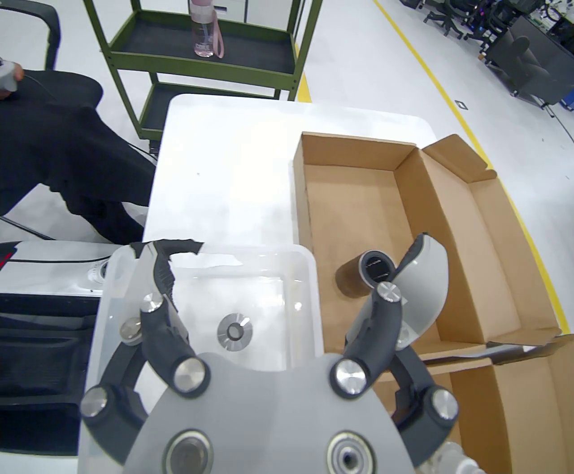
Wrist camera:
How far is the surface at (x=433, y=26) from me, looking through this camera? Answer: Close to 2.425 m.
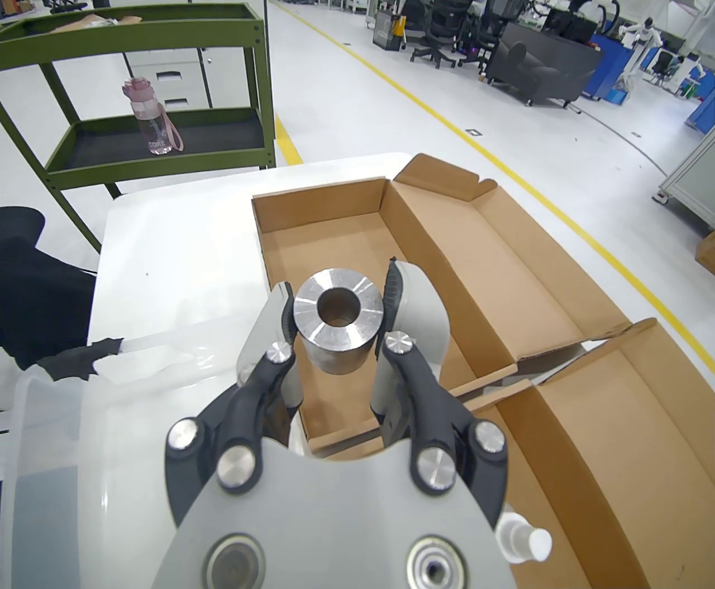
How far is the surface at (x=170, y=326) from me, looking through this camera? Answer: Close to 0.325 m.
